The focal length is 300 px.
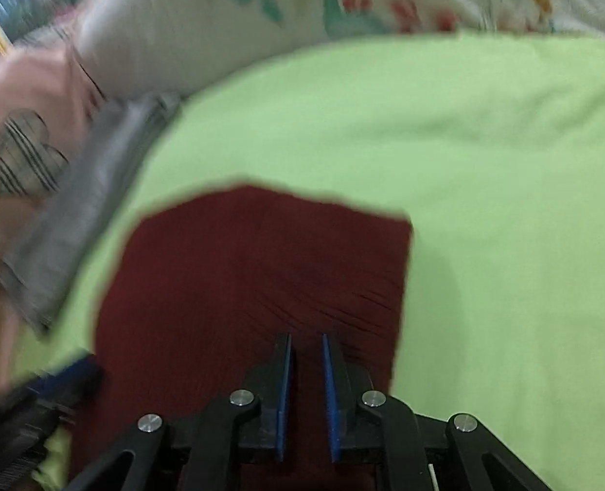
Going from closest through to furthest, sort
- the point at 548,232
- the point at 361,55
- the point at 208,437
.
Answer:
the point at 208,437
the point at 548,232
the point at 361,55

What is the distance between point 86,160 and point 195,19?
14.64 inches

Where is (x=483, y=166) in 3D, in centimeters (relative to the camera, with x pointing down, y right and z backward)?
(-6.2, 13.7, -18.9)

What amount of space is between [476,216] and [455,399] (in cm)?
11.6

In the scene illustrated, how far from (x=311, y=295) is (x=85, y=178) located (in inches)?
22.39

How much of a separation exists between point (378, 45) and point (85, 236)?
50.5 centimetres

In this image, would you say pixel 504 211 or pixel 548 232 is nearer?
pixel 548 232

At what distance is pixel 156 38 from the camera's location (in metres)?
0.383

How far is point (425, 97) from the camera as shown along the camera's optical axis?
0.776ft

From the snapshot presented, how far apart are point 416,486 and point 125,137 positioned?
566mm

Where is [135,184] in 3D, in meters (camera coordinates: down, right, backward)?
(-0.102, -0.273, -0.423)

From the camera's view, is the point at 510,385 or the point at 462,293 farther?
the point at 462,293

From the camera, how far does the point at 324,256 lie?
0.153 m

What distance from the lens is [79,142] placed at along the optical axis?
516 millimetres

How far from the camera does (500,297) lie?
5.38 inches

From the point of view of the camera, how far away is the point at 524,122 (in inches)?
7.10

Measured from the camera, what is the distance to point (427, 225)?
0.183 meters

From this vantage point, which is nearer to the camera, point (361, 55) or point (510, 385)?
point (510, 385)

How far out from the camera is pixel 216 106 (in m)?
0.408

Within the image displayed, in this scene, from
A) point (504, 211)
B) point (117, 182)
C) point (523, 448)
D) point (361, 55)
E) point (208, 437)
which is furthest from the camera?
point (117, 182)

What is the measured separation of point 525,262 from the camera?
139mm

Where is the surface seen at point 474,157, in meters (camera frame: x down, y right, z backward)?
(-0.070, 0.134, -0.196)

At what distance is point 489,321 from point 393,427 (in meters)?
0.107
